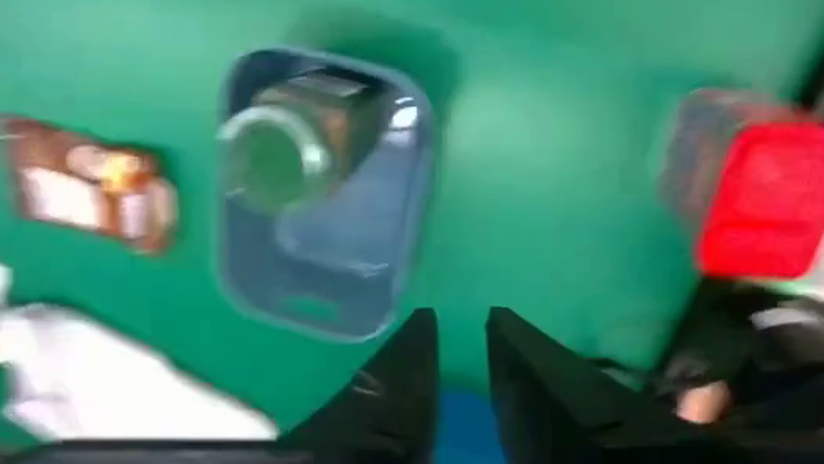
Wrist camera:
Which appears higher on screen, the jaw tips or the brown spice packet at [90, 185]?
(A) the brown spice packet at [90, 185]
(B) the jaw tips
A
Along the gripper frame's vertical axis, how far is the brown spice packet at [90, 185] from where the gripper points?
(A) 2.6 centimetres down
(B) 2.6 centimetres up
A
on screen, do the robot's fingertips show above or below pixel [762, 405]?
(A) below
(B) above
B
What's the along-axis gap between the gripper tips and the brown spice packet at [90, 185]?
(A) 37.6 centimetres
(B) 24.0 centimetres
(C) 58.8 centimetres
B
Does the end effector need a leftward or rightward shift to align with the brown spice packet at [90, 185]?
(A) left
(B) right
A
